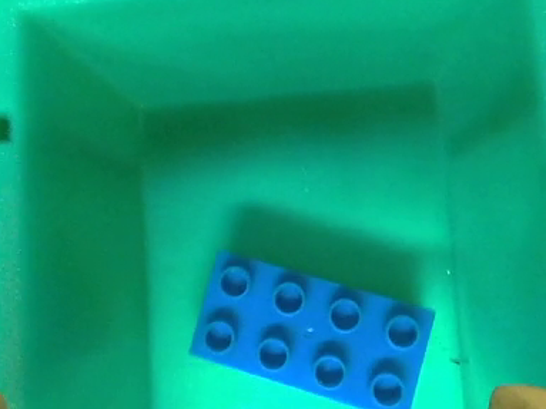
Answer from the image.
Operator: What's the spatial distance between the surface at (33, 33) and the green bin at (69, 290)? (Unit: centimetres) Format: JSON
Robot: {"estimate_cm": 5.7}
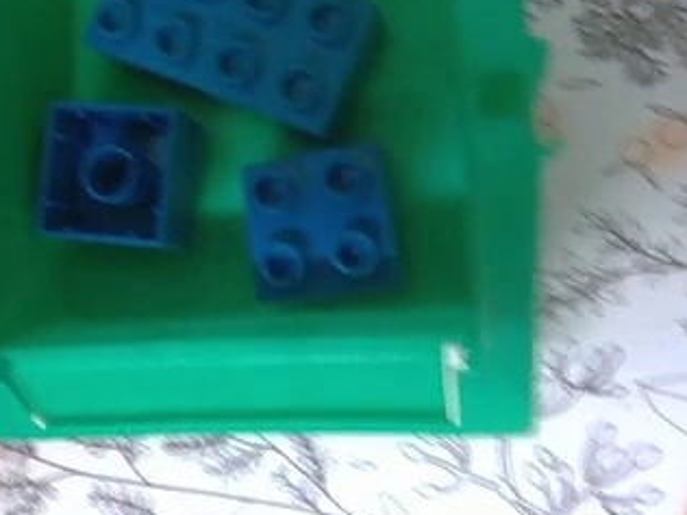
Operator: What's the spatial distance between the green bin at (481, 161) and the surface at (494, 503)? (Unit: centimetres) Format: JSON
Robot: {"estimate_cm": 10.3}
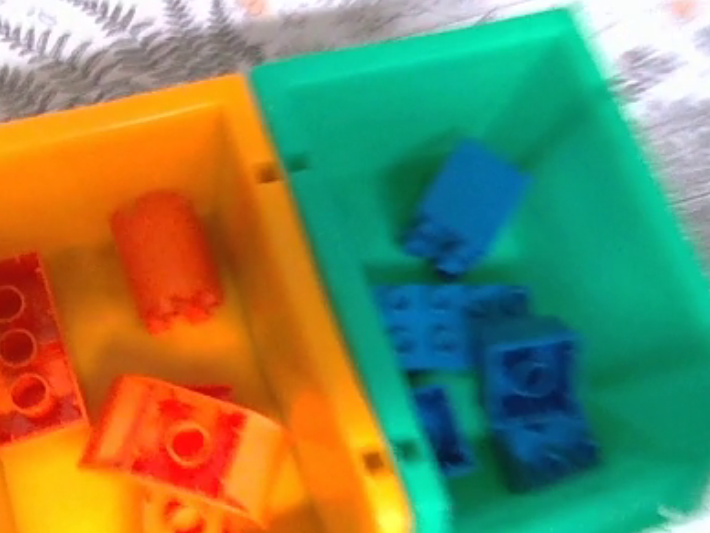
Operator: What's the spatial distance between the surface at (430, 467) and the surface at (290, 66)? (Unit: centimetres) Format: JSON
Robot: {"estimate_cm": 12.8}
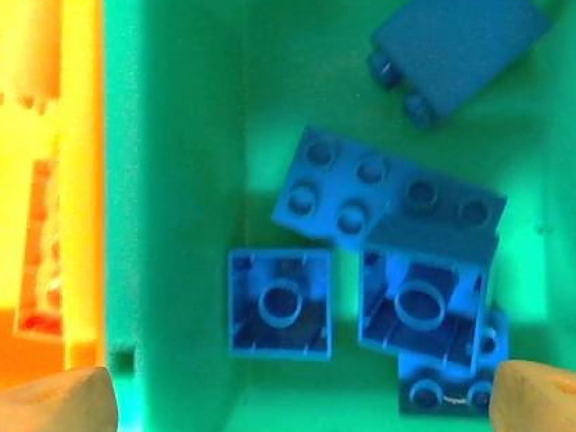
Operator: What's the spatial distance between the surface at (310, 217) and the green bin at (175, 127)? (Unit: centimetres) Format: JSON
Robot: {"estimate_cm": 5.2}
